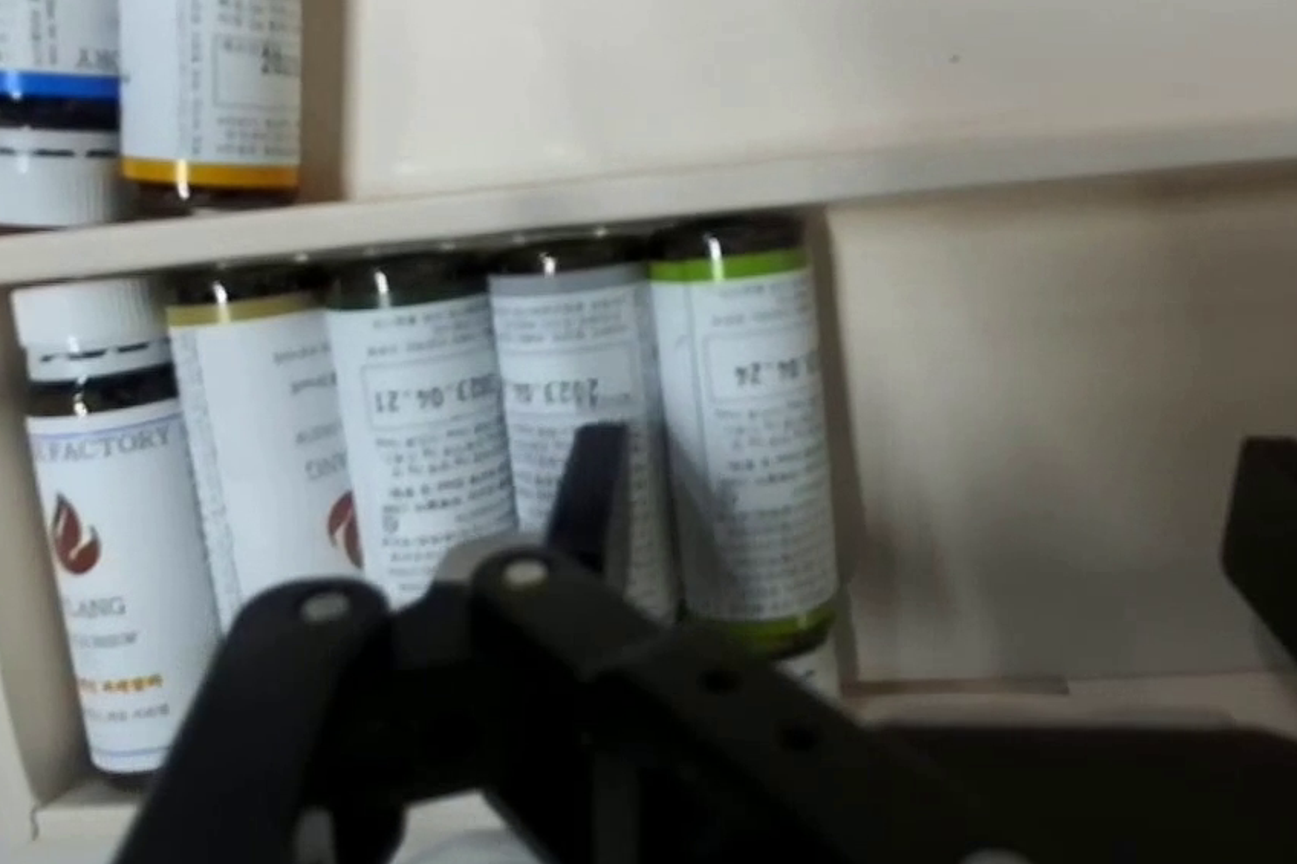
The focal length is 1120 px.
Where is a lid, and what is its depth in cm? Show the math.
Position in the image: (98, 314)
Endpoints: (16, 322), (162, 309)
Size in the image = √((162 − 16)² + (322 − 309)²) = 147 px
Physical size ≈ 2.1 cm
Depth = focal length × physical size / size in the image = 1120 × 2.1 / 147 = 16.0 cm
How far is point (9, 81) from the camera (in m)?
0.16
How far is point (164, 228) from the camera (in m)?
0.16
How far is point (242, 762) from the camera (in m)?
0.09
